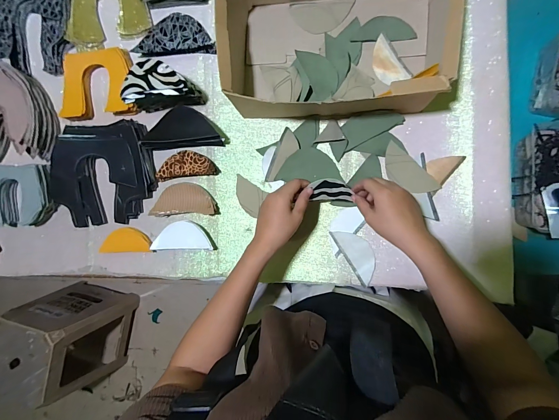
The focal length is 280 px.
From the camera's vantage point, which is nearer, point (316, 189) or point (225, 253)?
point (316, 189)

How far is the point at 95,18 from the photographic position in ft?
1.829

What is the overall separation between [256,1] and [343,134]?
0.282 meters

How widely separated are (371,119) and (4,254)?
2.584ft

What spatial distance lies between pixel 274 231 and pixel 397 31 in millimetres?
394

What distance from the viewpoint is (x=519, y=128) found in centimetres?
56.8

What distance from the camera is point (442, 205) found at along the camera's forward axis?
467 millimetres

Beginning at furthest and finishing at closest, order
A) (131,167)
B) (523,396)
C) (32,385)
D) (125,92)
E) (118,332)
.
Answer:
1. (118,332)
2. (32,385)
3. (131,167)
4. (125,92)
5. (523,396)

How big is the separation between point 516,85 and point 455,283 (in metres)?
0.499

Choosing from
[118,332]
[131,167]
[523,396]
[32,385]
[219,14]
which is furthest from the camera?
[118,332]

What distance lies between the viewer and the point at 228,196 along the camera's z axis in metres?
0.531

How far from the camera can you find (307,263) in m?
0.505

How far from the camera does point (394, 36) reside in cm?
47.5

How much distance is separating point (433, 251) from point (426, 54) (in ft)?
1.087

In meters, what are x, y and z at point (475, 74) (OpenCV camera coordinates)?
(0.318, -0.219, 0.457)

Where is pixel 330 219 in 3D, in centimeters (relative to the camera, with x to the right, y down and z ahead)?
(9.1, 1.7, 49.9)

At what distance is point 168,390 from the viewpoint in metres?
0.297

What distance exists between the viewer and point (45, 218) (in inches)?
22.35

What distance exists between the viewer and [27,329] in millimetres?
1003

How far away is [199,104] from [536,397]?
610 mm

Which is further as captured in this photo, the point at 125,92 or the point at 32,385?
the point at 32,385

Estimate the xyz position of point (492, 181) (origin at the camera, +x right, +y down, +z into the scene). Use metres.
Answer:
(0.335, -0.044, 0.445)

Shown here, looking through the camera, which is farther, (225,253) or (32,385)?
(32,385)
